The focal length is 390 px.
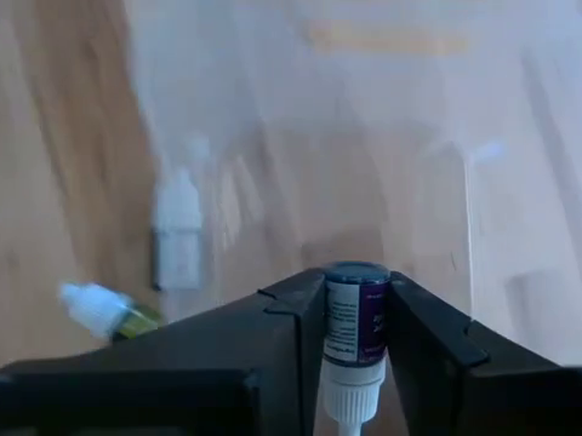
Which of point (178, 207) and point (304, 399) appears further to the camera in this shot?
point (178, 207)

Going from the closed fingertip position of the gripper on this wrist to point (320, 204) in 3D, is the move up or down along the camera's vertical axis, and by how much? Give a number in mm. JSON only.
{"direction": "up", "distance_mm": 25}

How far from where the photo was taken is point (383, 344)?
0.092 m

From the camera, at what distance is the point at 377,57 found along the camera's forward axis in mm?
177

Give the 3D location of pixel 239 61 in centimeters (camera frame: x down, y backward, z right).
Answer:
(-6.8, -17.2, -2.2)

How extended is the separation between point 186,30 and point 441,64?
4.55 inches

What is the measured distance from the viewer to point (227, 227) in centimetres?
16.6

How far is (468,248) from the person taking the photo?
17.4 centimetres

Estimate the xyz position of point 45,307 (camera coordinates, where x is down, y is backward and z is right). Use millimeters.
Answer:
(34, -158, -94)

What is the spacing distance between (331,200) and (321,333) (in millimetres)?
89

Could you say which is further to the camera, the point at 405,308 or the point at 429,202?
the point at 429,202

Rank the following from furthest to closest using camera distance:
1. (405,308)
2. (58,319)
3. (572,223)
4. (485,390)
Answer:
(572,223), (58,319), (405,308), (485,390)

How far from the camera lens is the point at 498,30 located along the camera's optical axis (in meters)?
0.184

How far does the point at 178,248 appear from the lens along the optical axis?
0.164 m

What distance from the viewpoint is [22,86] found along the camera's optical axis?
0.164 meters

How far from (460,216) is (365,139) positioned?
0.182ft

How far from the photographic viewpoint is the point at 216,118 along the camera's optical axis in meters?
0.169

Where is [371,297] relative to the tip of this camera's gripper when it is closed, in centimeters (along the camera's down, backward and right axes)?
(-0.1, 1.9, -0.1)

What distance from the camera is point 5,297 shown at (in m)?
0.157

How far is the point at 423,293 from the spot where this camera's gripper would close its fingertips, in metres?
0.024

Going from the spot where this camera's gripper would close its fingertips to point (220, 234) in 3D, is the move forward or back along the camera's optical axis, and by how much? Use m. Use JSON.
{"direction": "forward", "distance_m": 0.058}

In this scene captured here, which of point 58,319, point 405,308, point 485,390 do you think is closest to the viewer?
point 485,390

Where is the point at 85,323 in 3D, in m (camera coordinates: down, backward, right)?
(0.038, -0.147, -0.073)

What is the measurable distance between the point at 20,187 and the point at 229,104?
3.45 inches

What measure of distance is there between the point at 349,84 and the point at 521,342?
0.464 ft

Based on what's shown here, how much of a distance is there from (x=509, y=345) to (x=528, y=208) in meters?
0.140
